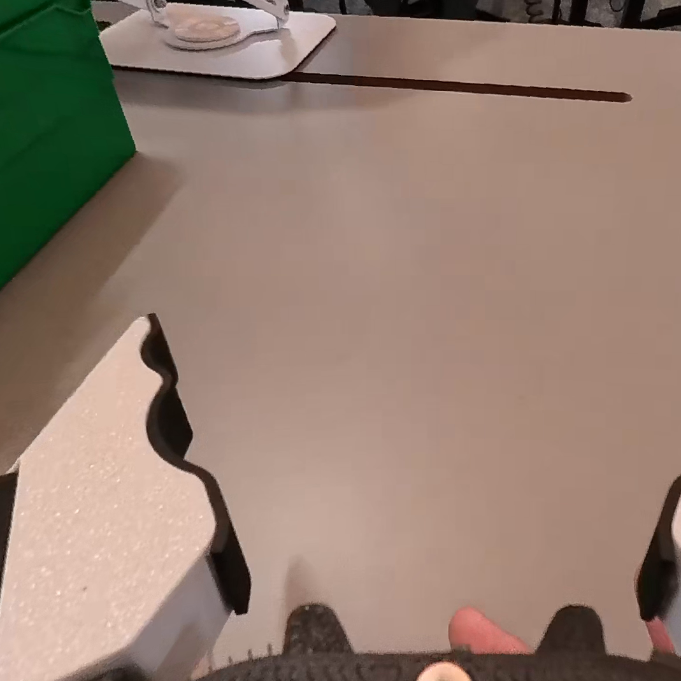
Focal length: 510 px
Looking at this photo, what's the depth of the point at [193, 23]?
About 55.9 cm
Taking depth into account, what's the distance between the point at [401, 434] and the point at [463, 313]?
About 8.0 cm
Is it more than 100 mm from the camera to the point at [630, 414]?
Yes
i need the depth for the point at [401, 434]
About 22.6 cm
